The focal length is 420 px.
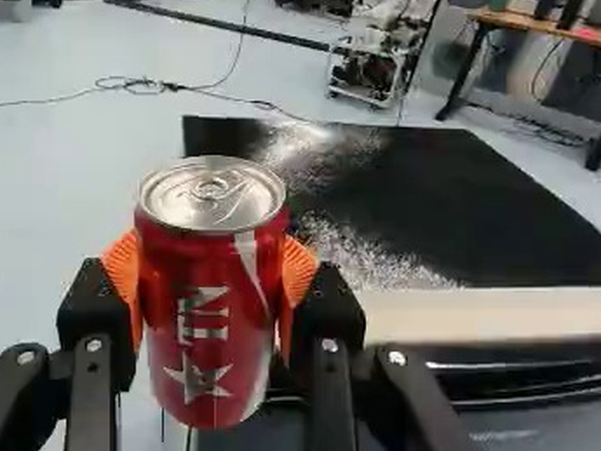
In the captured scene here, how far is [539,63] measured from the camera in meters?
3.21

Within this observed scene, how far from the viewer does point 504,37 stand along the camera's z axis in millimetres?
3210

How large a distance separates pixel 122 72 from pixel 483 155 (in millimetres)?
2813

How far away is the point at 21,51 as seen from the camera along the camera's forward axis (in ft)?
9.08

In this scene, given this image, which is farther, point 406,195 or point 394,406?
point 406,195

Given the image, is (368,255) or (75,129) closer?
(368,255)

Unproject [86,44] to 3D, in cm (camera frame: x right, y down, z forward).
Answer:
(-178.9, -152.4, 312.6)

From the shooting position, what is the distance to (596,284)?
18.41 inches

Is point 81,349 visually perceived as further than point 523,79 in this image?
No

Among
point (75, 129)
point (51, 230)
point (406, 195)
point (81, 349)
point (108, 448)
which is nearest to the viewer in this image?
point (108, 448)

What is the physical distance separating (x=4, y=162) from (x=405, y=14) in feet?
8.65

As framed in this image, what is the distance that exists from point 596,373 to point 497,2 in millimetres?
3139

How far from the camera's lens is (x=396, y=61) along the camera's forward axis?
2.93 meters

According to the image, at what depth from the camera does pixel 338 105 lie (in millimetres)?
3023

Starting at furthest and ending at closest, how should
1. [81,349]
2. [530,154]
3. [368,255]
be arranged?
1. [530,154]
2. [368,255]
3. [81,349]

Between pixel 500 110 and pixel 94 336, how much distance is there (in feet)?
12.45

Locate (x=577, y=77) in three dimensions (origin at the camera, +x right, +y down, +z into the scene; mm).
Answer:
(1862, -1029, 3161)

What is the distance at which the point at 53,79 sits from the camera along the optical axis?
2.47 metres

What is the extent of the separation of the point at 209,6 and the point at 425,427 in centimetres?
600.9

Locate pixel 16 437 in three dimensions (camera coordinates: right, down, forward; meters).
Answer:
(-0.073, 0.056, 0.103)

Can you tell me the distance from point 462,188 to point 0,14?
174.45 inches

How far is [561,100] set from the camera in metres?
3.26

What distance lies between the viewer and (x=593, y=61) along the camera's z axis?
3.08 m
